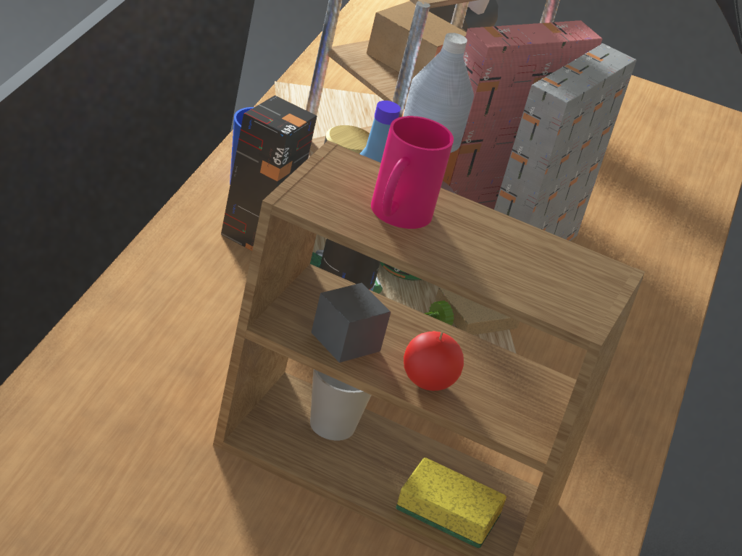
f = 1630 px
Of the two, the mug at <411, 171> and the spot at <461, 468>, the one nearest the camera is the mug at <411, 171>.
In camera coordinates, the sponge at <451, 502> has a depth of 1.84 meters.
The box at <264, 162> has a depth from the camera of 2.16 meters.
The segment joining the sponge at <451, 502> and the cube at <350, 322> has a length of 0.25 meters.
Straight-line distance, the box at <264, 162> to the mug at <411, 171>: 0.52 meters.
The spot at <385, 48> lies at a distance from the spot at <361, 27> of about 0.49 meters.
